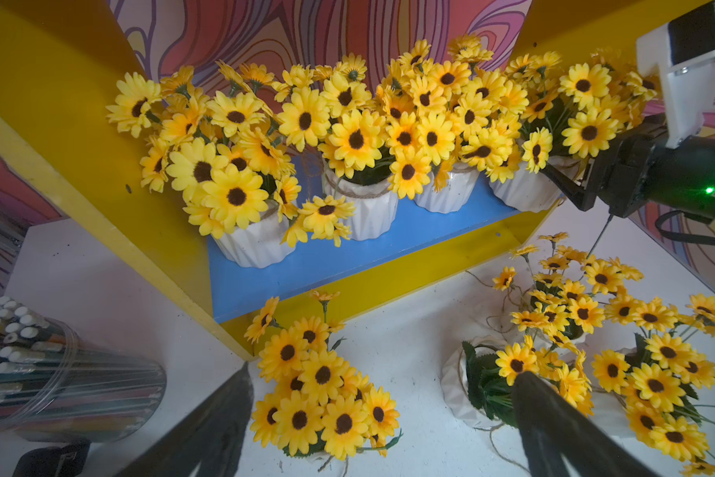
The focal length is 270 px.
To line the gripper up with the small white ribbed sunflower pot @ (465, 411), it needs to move 102 millimetres to the right.
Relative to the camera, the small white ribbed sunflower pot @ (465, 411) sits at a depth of 322 millimetres.
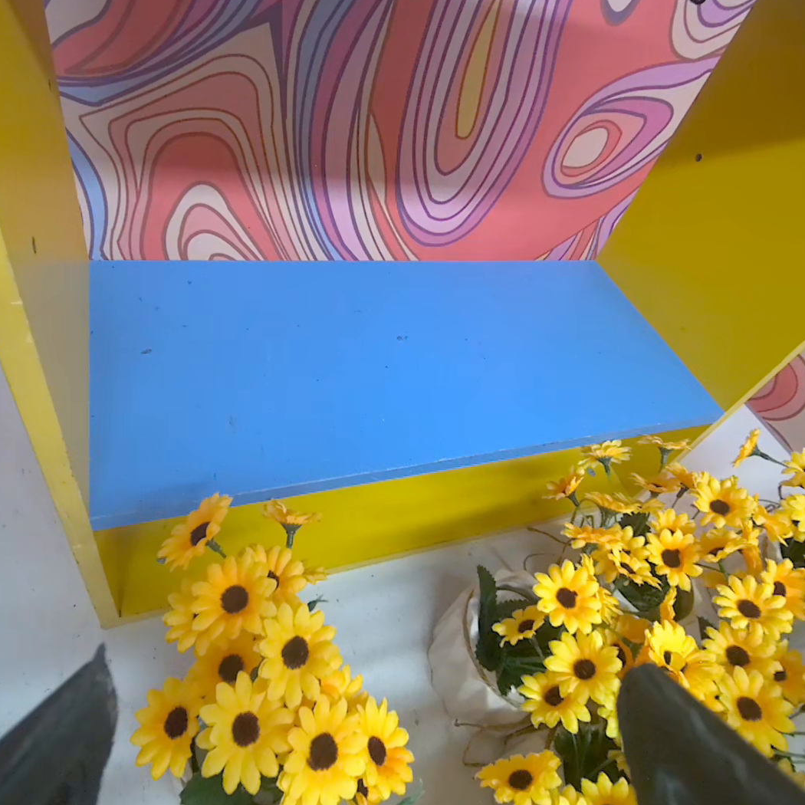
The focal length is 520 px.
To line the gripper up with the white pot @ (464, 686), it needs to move 70 millimetres to the right.
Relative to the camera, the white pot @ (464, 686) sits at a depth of 354 millimetres.
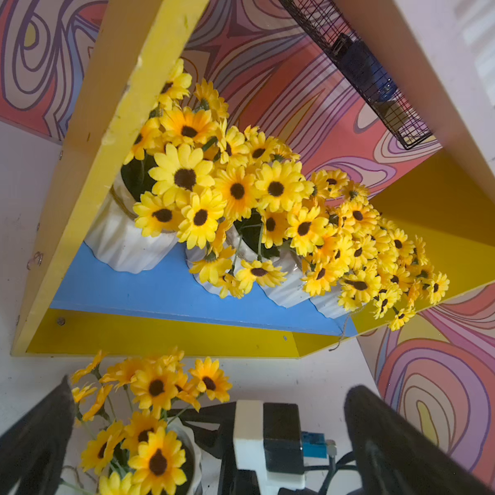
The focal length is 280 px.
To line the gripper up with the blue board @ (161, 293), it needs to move 49 millimetres to the left.
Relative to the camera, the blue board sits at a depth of 290 millimetres.
